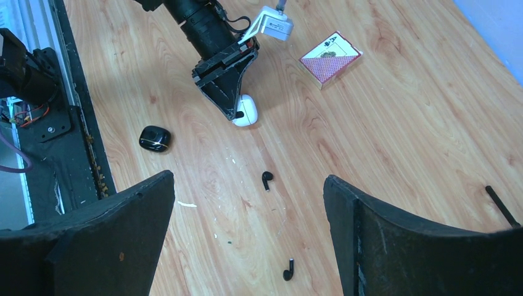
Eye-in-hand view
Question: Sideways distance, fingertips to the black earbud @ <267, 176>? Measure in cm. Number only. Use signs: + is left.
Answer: -2.0

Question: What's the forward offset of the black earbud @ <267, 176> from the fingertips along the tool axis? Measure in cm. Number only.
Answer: 16.1

